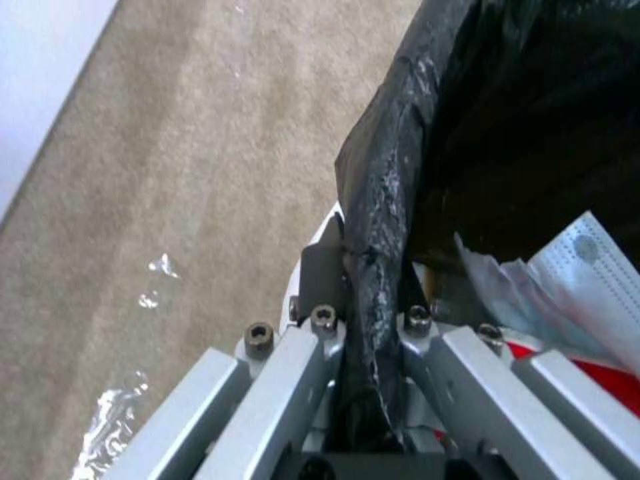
Q1. If you measured straight from point (209, 167) to point (145, 111) with a ruler, what would you get, in centimeters? Just the number.
A1. 13

Q2. Find the distance between point (250, 191) and the camera. (in centimeters) Just the number.
A2. 55

Q3. From this vantage point, how far off is point (209, 167), in centimeters? Just the number.
A3. 55

Q4. depth check: point (145, 111) vs point (611, 29), which is farther
A4. point (145, 111)

Q5. Checking: how far is point (223, 171) from my camera right now, in centimeters? Just the number.
A5. 55

Q6. Depth of point (168, 159) from the viewer, in centimeters? Just the number.
A6. 54

